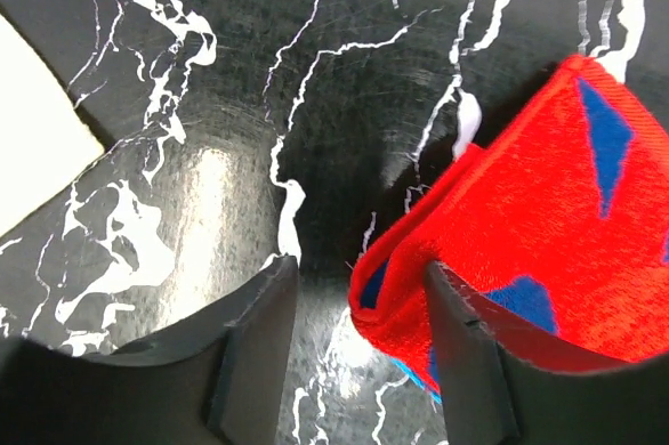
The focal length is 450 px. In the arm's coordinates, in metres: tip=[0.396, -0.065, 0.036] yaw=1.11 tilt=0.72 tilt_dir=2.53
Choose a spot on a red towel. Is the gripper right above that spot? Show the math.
Red towel: at (579, 220)
Spot straight below the gripper: (359, 270)
Gap right in the picture ≈ 0.076 m
Gap up in the picture ≈ 0.018 m
Picture right, in the arm's axes = (cos(yaw), sin(yaw)) = (cos(1.11), sin(1.11)) = (0.445, 0.896)
Picture up, in the arm's axes = (-sin(yaw), cos(yaw)) = (-0.896, 0.445)
Move = gap right × picture right + gap up × picture up = 0.076 × (0.445, 0.896) + 0.018 × (-0.896, 0.445) = (0.018, 0.076) m
Target = tip + move = (0.396, -0.065) + (0.018, 0.076) = (0.414, 0.011) m
Distance to move = √(0.018² + 0.076²) = 0.078 m
Lined up (within 0.02 m)? 0.078 ≥ 0.02, so no
